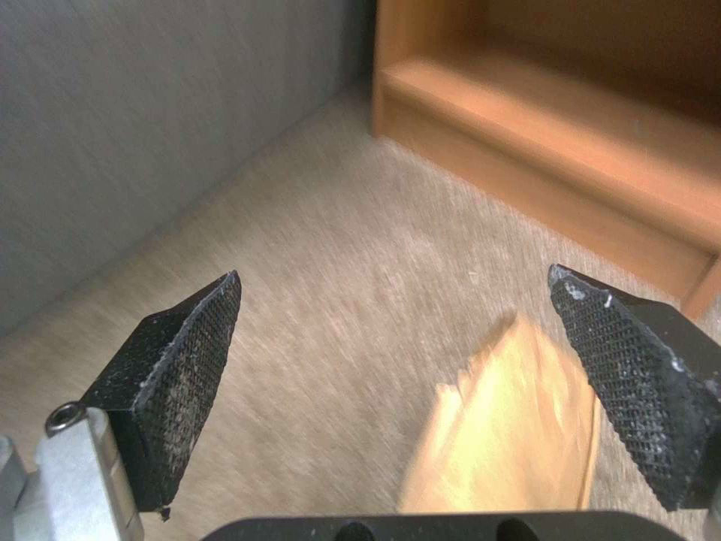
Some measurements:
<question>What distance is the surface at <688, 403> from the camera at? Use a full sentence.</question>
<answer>Measured from the camera, the surface at <688, 403> is 7.2 centimetres away.</answer>
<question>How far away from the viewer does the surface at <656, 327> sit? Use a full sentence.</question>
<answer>The image puts the surface at <656, 327> at a depth of 8.3 centimetres.</answer>
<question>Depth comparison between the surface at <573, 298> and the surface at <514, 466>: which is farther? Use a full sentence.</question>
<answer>Given the surface at <573, 298> and the surface at <514, 466>, the farther one from the lens is the surface at <514, 466>.</answer>
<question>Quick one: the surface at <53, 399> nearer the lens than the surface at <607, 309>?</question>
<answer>no</answer>
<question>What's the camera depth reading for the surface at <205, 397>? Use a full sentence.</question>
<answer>The z-distance from the camera to the surface at <205, 397> is 9.6 centimetres.</answer>
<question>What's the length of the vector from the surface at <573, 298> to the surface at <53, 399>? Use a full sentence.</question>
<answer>The Euclidean distance from the surface at <573, 298> to the surface at <53, 399> measures 33.9 centimetres.</answer>
